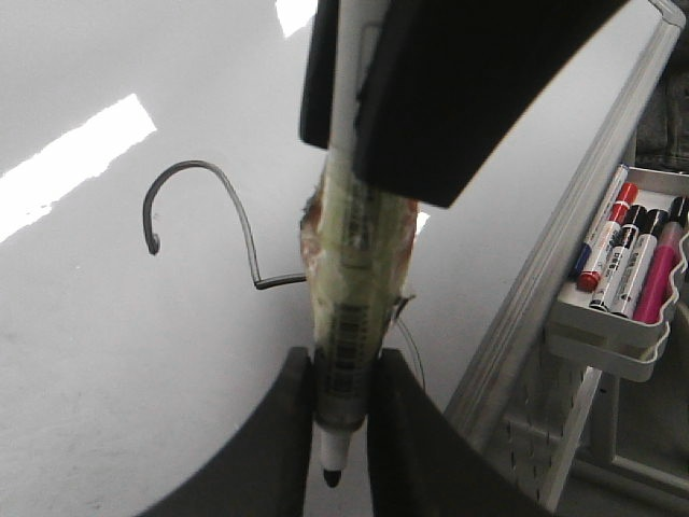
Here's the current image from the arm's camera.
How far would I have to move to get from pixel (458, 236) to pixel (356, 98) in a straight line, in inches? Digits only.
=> 6.6
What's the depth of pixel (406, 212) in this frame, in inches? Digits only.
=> 4.1
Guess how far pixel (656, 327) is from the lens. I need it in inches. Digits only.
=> 15.5
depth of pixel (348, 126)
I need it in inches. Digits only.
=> 3.7
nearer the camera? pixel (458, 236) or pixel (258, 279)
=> pixel (258, 279)
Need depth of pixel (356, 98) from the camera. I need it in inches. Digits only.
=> 3.6
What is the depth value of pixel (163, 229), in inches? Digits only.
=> 7.6
